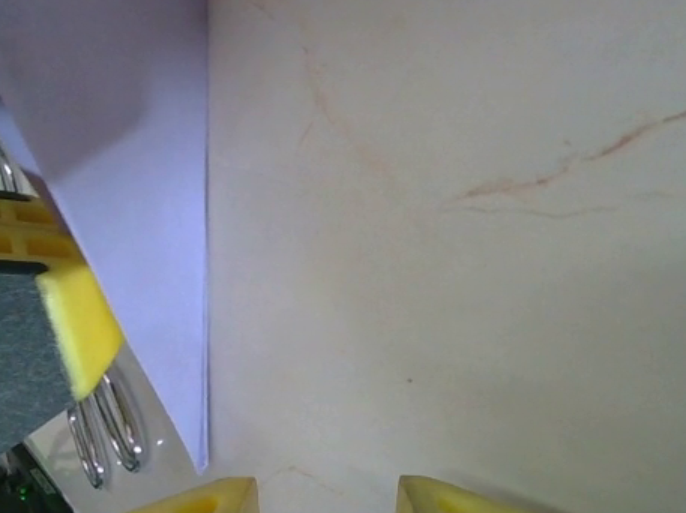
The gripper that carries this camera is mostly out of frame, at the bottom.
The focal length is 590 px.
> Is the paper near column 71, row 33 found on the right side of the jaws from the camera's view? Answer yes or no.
no
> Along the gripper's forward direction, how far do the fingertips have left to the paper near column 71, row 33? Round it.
Approximately 5 cm.
